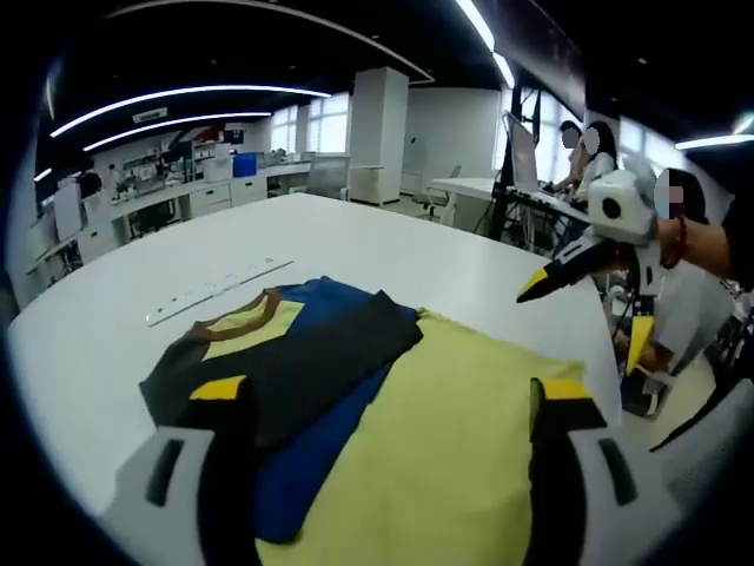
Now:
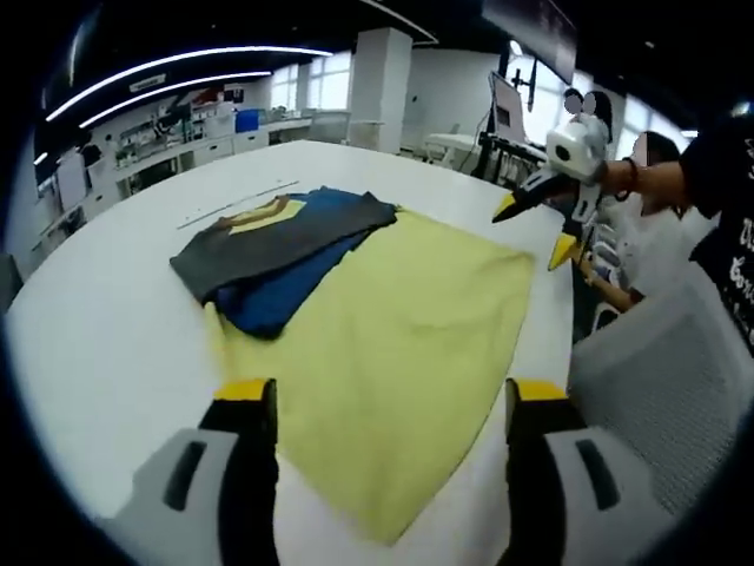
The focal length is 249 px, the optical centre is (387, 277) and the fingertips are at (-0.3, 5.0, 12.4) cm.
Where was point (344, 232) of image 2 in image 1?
[359, 371]
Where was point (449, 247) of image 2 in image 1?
[490, 374]
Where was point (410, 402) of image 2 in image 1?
out of view
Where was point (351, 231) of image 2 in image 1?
[368, 367]
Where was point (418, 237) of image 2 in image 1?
[450, 360]
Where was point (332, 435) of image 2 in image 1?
out of view
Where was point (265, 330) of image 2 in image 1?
[278, 535]
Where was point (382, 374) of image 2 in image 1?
out of view
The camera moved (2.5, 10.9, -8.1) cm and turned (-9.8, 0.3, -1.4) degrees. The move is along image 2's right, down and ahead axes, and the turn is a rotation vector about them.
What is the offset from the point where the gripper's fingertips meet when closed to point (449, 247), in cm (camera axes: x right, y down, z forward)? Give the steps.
Same point in image 1: (490, 374)
Lens distortion: too large to triangulate
Estimated depth ~ 33.4 cm
Right of the camera ~ 8.5 cm
Down from the camera ~ -4.1 cm
Offset = (right, down, depth) - fingertips = (8.5, -4.1, 33.4) - (-0.3, 5.0, 12.4) = (8.8, -9.1, 21.0) cm
Would closing now pinch that exact spot? no
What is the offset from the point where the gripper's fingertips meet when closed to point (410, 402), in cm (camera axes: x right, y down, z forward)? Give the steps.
Same point in image 1: out of view, so can't triangulate
Estimated depth ~ 16.1 cm
Right of the camera ~ 1.6 cm
Down from the camera ~ 9.0 cm
Offset = (right, down, depth) - fingertips = (1.6, 9.0, 16.1) - (-0.3, 5.0, 12.4) = (1.9, 4.0, 3.7) cm
Would closing now pinch that exact spot? no
